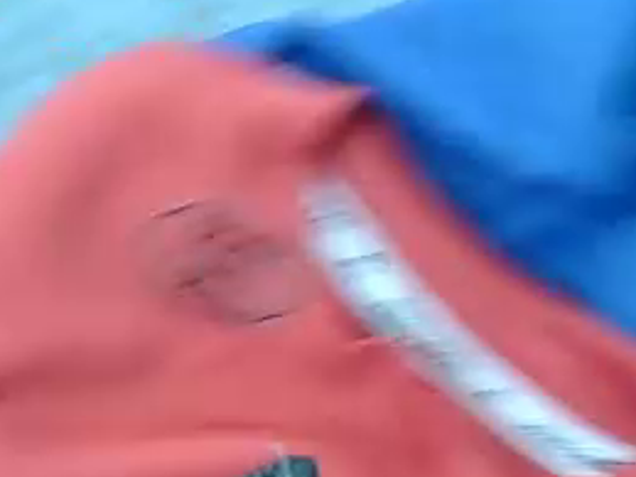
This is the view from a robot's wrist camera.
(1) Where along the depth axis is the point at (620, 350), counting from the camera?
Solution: About 23.6 centimeters
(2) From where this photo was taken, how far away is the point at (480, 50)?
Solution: About 24.1 centimeters
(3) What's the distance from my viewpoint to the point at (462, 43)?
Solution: About 24.1 centimeters
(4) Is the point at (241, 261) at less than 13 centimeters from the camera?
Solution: No
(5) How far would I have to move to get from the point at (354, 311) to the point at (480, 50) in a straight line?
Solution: About 6.2 centimeters
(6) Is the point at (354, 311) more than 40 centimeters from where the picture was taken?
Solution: No
